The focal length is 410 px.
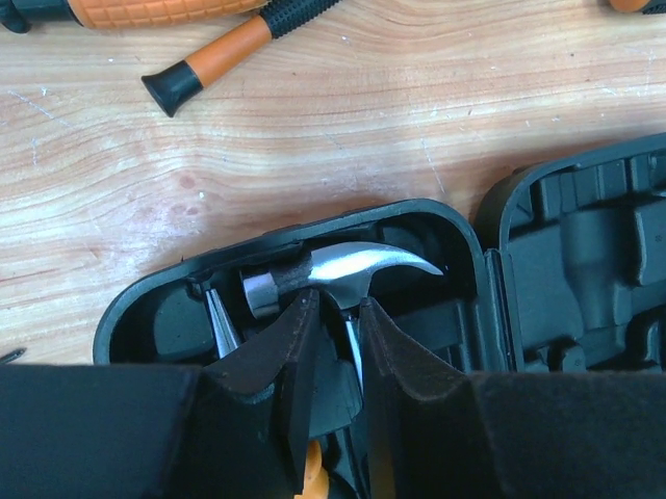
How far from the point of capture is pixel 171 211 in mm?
158

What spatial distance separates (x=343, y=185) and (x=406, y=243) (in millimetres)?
36

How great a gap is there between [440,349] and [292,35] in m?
0.141

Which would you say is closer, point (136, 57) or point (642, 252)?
point (136, 57)

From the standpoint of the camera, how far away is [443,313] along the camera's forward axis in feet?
0.541

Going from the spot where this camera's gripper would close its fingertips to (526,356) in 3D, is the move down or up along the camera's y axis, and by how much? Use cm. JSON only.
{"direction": "down", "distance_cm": 2.9}

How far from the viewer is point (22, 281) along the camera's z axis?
150 millimetres

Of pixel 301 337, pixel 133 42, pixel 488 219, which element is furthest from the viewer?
pixel 488 219

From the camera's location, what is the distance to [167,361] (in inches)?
6.12

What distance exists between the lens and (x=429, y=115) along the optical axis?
0.178m

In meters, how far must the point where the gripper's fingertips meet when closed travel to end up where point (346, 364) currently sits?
0.026

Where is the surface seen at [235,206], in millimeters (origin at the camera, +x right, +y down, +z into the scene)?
(-42, -19, 164)

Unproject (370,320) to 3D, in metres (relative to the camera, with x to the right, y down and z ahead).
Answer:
(0.009, 0.019, 0.113)

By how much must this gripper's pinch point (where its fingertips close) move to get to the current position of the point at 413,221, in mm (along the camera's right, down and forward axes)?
(31, -31, 17)

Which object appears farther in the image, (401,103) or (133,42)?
(401,103)

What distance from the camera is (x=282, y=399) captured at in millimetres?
65

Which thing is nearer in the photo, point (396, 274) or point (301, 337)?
point (301, 337)

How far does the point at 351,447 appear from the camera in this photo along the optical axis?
185mm

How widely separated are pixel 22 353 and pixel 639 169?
0.935ft

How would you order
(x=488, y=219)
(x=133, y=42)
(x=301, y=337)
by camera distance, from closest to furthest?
(x=301, y=337) < (x=133, y=42) < (x=488, y=219)

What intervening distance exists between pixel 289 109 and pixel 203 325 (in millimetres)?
92

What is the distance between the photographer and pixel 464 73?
0.585 ft

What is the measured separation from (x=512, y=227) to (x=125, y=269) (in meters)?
0.167

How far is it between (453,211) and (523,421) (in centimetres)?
12.8

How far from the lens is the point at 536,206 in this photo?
19.0 cm

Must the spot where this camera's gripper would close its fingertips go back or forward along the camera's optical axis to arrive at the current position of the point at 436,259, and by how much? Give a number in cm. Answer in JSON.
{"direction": "forward", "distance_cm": 2.4}

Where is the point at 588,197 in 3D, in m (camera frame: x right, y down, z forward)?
(0.122, -0.028, 0.197)
